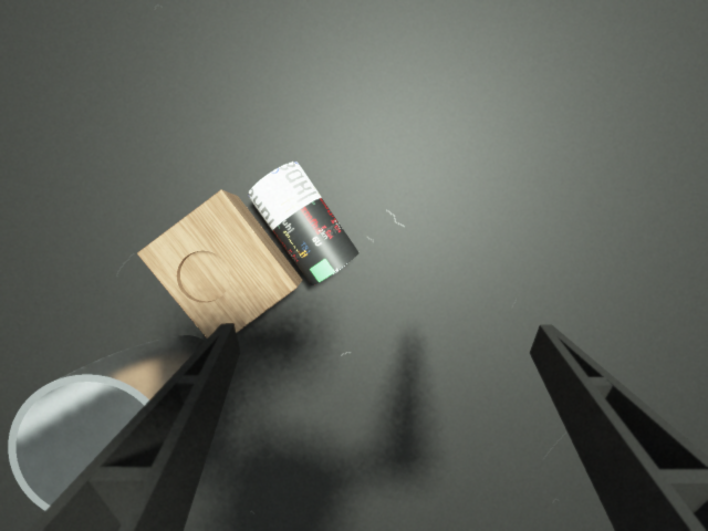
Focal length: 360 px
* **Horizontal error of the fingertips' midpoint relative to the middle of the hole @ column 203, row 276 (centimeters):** 8
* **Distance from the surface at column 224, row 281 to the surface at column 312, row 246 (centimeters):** 5
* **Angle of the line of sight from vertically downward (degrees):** 6
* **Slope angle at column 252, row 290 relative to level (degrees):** 0
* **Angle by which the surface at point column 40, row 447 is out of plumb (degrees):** 1
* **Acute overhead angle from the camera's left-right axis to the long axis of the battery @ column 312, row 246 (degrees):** 56
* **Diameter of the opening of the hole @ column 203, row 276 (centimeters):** 3
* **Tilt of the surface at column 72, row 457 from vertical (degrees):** 2
